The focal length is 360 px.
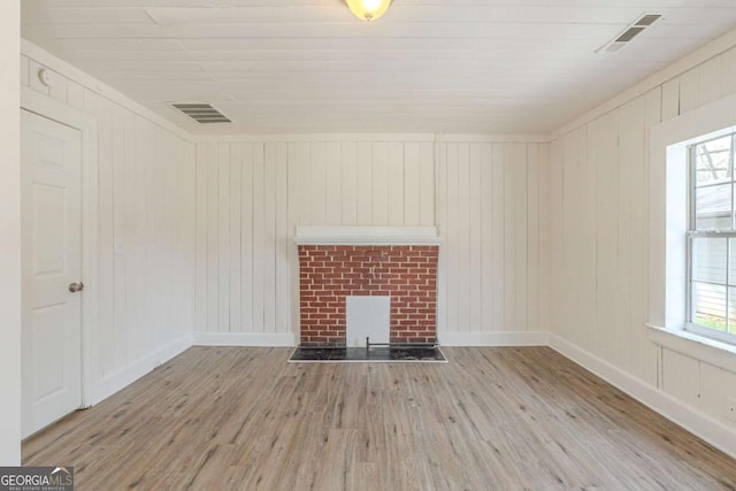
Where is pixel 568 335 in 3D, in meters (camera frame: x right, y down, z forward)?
(2.26, 1.01, 4.01)

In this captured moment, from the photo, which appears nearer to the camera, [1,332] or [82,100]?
[1,332]

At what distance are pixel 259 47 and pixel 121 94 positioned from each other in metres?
1.67

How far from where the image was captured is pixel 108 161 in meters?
3.06

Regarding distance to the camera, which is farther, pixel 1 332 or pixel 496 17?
pixel 496 17

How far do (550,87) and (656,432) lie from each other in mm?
2724

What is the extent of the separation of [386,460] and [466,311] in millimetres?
2618

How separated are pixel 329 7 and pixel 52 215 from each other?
236cm

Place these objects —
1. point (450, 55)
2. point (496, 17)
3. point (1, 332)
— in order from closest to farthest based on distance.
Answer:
1. point (1, 332)
2. point (496, 17)
3. point (450, 55)

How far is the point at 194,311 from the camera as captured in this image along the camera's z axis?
14.6 feet

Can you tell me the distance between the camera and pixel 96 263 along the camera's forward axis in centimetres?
291

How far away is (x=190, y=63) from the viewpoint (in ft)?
8.55

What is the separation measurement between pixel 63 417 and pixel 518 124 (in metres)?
4.94

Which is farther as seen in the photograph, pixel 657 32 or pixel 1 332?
pixel 657 32

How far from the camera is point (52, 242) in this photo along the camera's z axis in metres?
2.51

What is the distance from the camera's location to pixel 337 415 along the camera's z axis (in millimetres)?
2674

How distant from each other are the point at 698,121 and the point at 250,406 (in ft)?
12.6

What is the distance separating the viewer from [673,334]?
2.60 meters

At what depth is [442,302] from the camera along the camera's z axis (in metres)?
4.45

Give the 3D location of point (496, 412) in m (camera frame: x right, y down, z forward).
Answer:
(0.98, 1.28, 2.73)

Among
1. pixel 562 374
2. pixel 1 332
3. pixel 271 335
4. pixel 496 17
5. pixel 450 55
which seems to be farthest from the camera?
pixel 271 335

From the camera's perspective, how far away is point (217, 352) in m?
4.18

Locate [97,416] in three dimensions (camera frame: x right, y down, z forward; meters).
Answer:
(-2.02, 1.28, 2.66)
